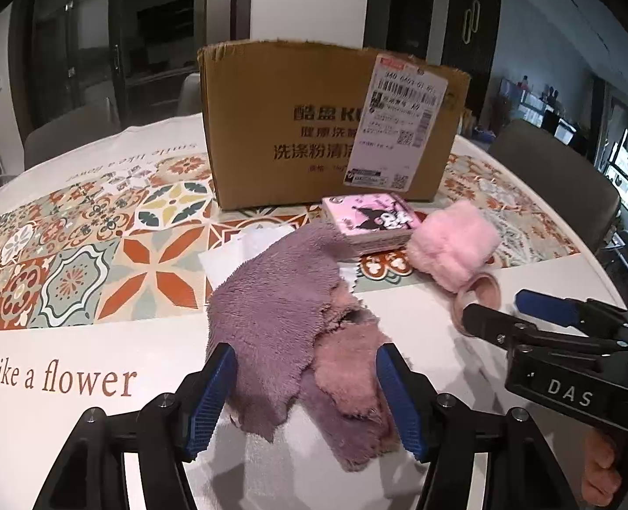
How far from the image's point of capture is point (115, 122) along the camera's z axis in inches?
20.66

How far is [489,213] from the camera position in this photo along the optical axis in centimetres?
29.1

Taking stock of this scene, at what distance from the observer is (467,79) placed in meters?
0.181

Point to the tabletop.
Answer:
(34, 426)

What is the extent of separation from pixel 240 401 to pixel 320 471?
0.172ft

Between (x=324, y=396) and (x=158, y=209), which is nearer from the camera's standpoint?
(x=324, y=396)

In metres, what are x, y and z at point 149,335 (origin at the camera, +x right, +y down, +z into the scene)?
(-0.105, 0.049, 0.143)

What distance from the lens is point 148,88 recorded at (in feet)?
7.523

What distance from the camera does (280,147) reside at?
20.5 cm

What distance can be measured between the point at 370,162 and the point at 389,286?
116mm

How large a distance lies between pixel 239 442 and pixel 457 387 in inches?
5.04

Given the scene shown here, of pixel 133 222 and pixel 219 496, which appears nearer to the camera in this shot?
pixel 219 496

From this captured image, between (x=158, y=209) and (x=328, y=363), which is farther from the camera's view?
(x=158, y=209)

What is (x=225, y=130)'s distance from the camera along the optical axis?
18.4 centimetres

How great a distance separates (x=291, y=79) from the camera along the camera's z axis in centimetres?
16.8

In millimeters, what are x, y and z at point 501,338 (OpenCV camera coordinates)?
(96, 40, 108)

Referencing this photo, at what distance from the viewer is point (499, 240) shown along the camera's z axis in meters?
0.186

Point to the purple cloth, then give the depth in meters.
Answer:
[274, 313], 0.131 meters

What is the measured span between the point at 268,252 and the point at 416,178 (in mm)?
181
